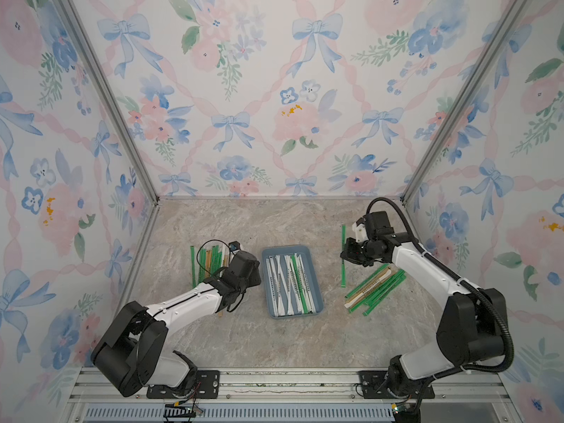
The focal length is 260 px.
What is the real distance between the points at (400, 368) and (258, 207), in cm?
79.0
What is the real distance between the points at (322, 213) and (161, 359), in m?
0.865
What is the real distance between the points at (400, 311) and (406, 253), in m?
0.410
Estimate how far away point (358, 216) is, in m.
1.175
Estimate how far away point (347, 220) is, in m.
1.160
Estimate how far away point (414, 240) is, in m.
0.604
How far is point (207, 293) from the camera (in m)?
0.596
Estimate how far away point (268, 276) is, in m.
0.978
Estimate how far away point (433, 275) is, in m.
0.522
